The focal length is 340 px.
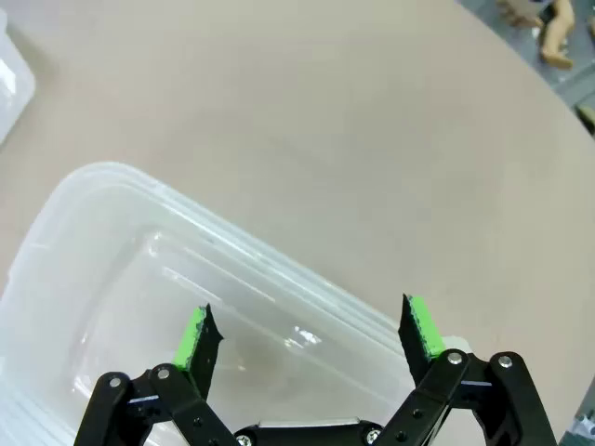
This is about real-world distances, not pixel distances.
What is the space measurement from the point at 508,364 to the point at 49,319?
11.84 inches

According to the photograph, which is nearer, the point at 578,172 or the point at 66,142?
the point at 66,142

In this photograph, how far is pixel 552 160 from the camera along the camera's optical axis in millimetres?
298

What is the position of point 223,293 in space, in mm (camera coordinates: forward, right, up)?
(239, -54, -46)

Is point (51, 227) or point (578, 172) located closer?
point (51, 227)

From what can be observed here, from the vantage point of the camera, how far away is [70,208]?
22.9 cm

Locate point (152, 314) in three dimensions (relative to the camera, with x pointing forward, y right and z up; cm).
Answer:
(23.0, -10.8, -6.3)

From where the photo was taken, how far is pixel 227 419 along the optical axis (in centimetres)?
22.9

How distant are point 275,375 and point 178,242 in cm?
12.3

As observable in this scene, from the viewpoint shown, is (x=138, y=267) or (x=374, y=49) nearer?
(x=138, y=267)

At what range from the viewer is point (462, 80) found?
0.289 m

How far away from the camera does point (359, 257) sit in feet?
0.837

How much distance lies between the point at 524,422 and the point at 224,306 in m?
0.209

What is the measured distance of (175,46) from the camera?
0.254 m

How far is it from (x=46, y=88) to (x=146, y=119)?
123mm

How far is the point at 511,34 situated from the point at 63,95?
2.635ft

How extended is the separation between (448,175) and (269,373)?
222mm

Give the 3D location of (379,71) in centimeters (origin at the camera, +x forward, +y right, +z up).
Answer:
(27.6, 7.4, 14.3)

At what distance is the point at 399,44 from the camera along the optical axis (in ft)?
0.929

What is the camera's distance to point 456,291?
0.264 metres

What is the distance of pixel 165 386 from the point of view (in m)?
0.087
